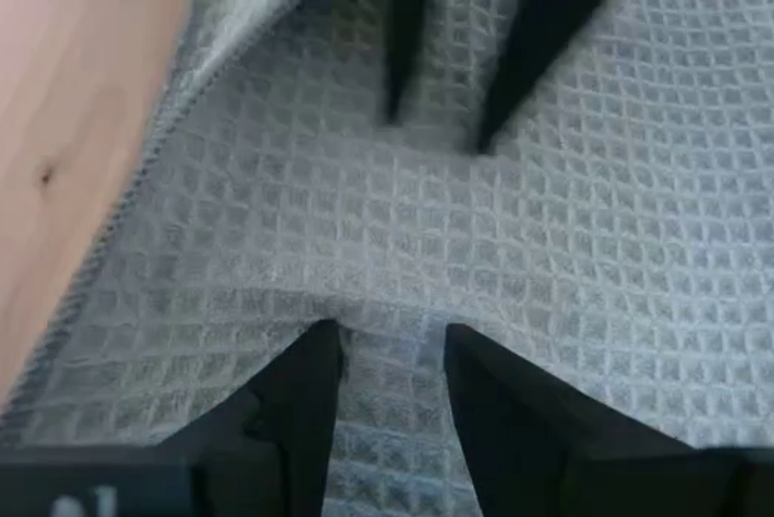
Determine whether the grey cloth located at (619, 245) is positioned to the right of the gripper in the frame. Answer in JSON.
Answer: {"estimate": true}
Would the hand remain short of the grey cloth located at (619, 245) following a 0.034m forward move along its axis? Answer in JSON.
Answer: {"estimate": false}
